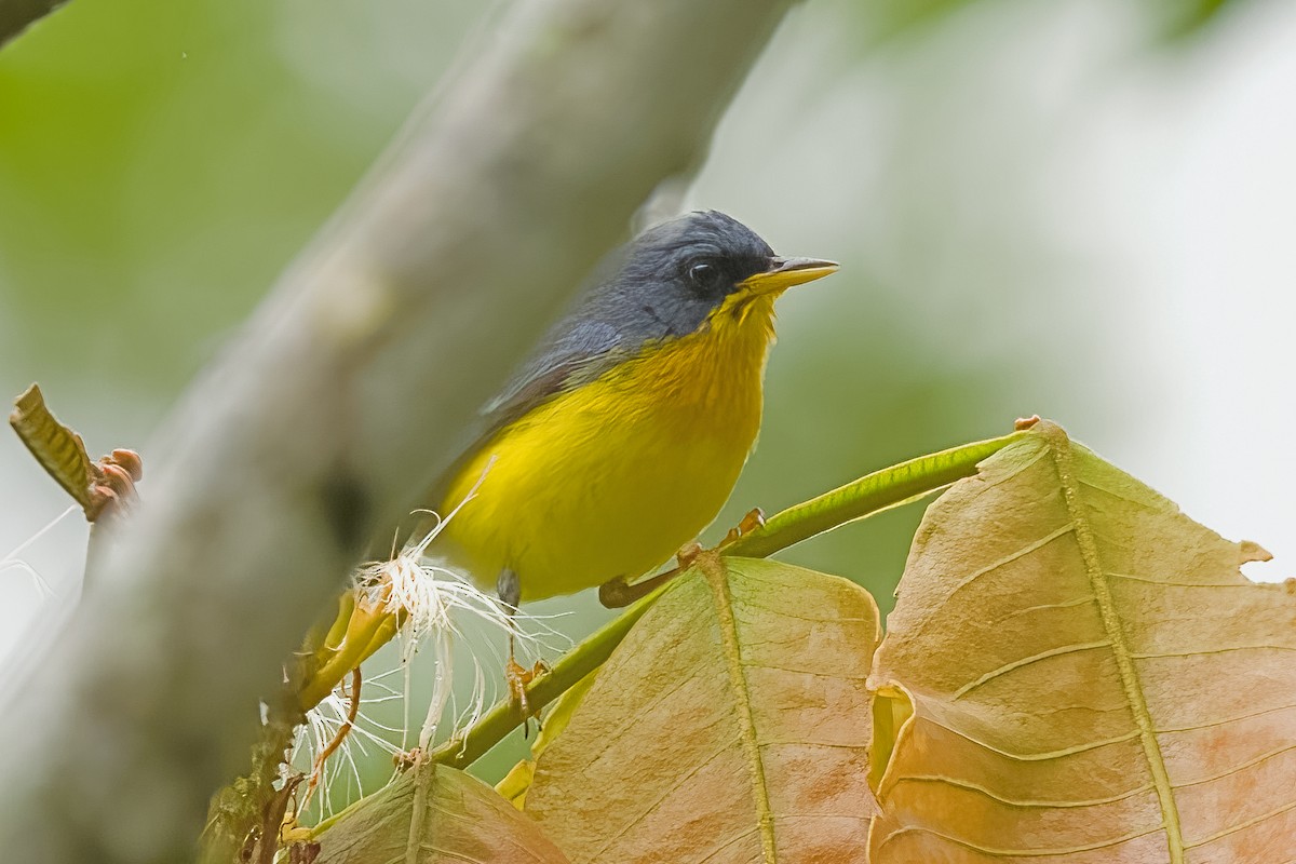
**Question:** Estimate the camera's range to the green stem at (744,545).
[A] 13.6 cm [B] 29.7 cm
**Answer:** [B] 29.7 cm

